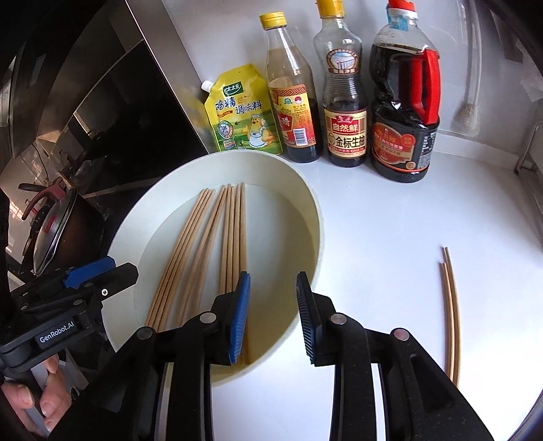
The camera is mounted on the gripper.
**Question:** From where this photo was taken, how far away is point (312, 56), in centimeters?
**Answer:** 20.1 cm.

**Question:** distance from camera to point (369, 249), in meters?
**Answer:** 0.226 m.

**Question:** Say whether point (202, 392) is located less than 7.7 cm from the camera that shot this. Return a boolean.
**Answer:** True

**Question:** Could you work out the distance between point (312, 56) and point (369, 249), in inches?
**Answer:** 10.3 in.

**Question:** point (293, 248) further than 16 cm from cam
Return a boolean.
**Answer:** True

